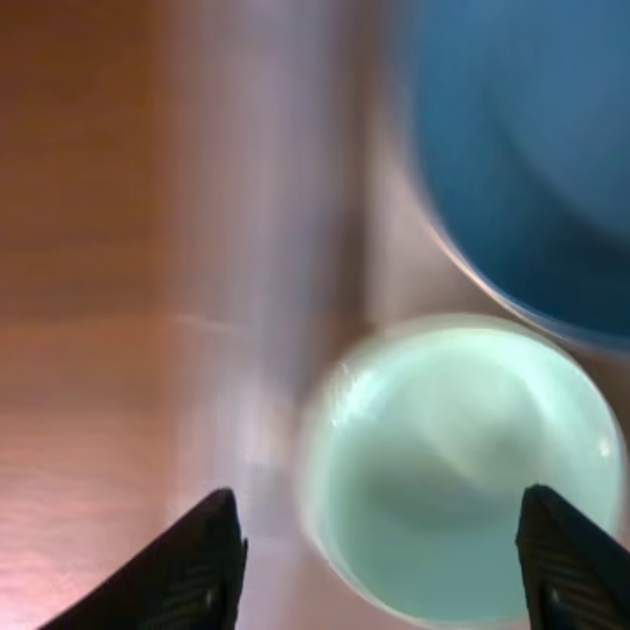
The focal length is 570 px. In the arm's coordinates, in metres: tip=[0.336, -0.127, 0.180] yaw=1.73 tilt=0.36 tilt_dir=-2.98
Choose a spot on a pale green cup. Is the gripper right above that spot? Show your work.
Pale green cup: pixel (461, 417)
Spot straight below the gripper: (384, 349)
Error right in the image ≈ 0.038 m
Error up in the image ≈ -0.033 m
Image right, in the arm's axes = (cos(yaw), sin(yaw)) = (cos(1.73), sin(1.73)) = (-0.159, 0.987)
Image up, in the arm's axes = (-sin(yaw), cos(yaw)) = (-0.987, -0.159)
Move = error right × image right + error up × image up = 0.038 × (-0.159, 0.987) + (-0.033) × (-0.987, -0.159) = (0.027, 0.043) m
Goal = tip + move = (0.336, -0.127) + (0.027, 0.043) = (0.363, -0.084) m
Length of the move = √(0.027² + 0.043²) = 0.051 m
Lined up (within 0.02 m)? 0.051 ≥ 0.02, so no
